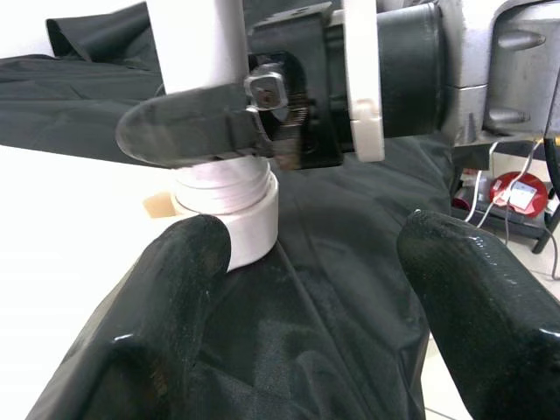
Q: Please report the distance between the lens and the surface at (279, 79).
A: Approximately 106 millimetres.
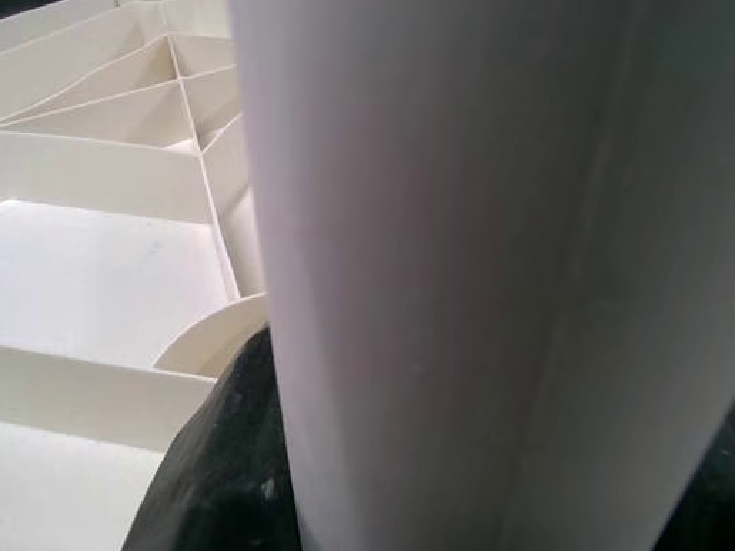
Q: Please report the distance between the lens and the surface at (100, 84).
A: Approximately 309 millimetres.
